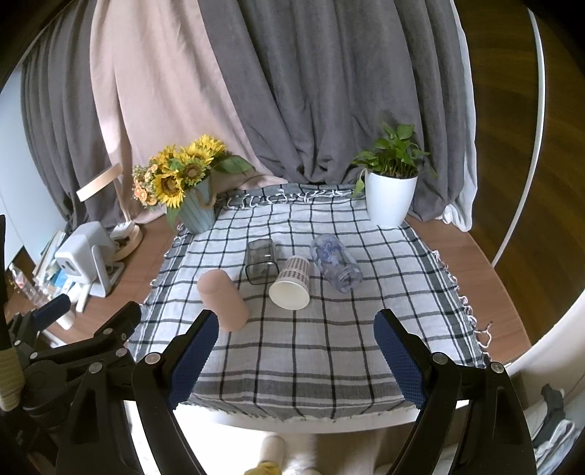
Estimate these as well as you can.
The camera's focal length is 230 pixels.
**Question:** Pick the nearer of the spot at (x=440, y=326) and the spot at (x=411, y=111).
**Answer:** The spot at (x=440, y=326) is the nearer one.

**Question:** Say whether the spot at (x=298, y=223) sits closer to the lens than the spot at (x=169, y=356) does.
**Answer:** Nope.

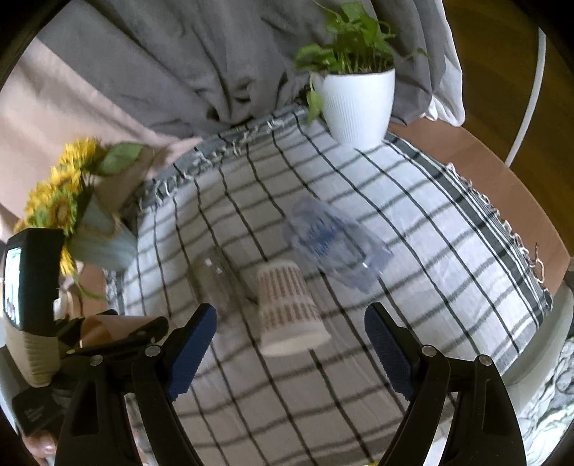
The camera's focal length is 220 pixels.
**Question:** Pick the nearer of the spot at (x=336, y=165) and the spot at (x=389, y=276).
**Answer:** The spot at (x=389, y=276) is the nearer one.

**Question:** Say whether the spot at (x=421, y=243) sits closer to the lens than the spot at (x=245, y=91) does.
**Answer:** Yep.

